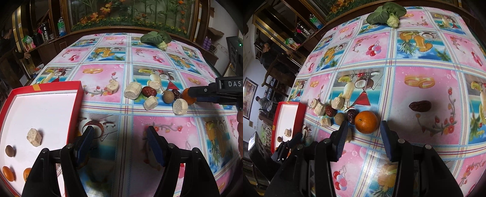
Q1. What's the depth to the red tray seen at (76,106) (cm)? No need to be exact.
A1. 13 centimetres.

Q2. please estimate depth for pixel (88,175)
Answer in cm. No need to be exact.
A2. 9 centimetres.

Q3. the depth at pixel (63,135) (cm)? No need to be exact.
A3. 11 centimetres.

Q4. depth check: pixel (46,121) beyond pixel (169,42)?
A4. Nope.

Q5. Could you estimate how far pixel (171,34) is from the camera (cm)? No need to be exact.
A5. 85 centimetres.

